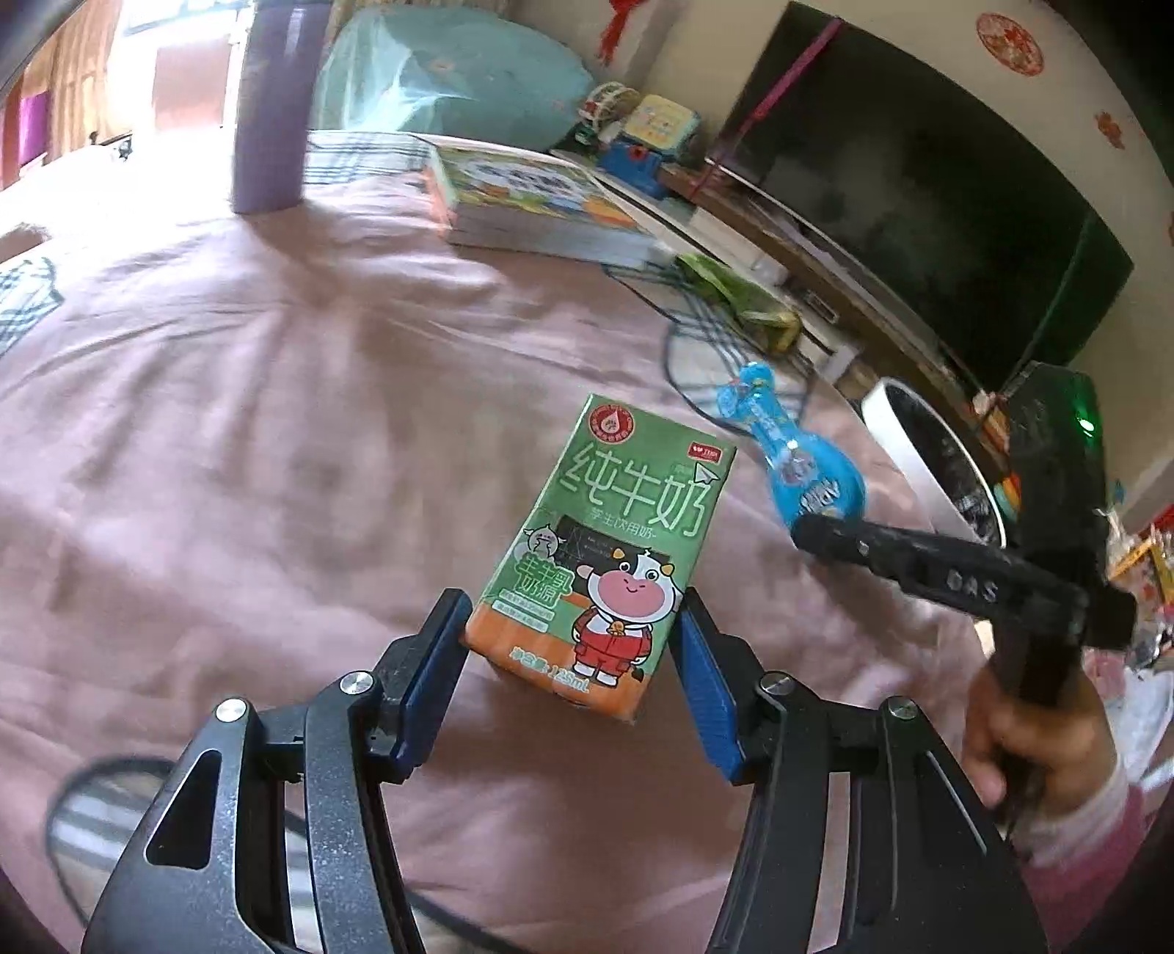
- Depth estimate for the pink bedspread at (257, 441), please.
- 0.139 m
